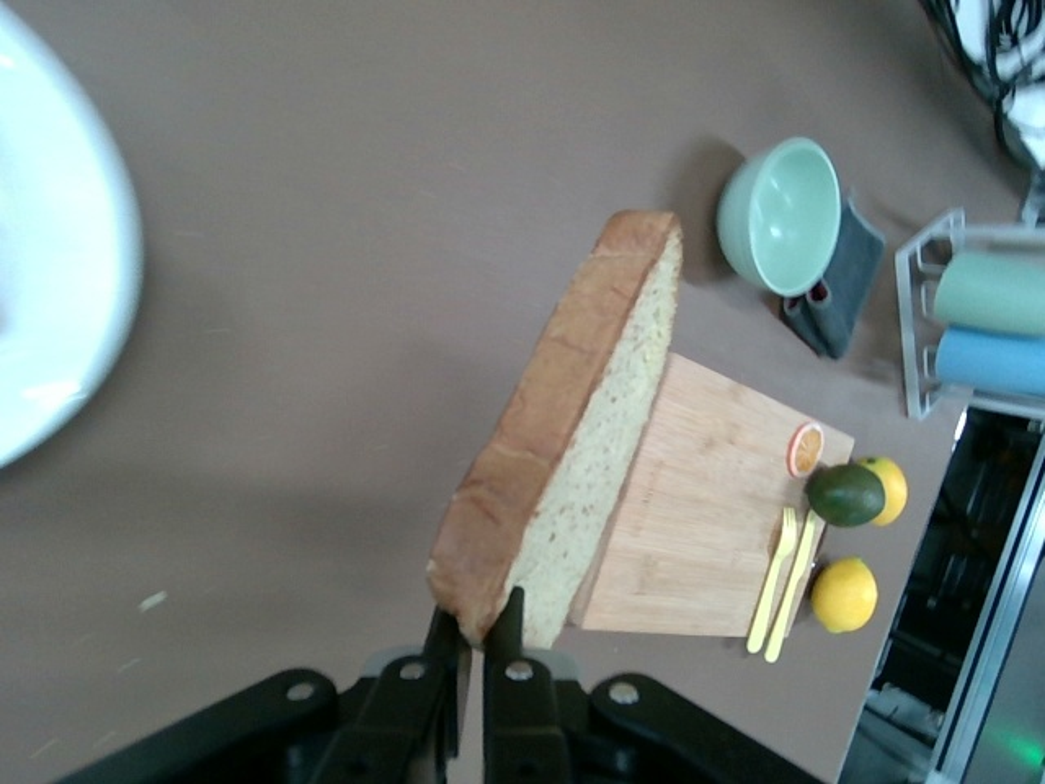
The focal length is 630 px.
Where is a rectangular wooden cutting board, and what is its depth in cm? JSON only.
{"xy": [691, 538], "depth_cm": 57.2}
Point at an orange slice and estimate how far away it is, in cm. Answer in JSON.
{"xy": [807, 441], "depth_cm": 64.4}
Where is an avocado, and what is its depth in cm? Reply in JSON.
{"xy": [846, 494], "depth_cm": 62.8}
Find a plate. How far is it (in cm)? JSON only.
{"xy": [71, 227], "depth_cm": 27.0}
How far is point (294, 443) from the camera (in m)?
0.366
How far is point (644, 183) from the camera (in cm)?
47.8
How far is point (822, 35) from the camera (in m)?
0.564
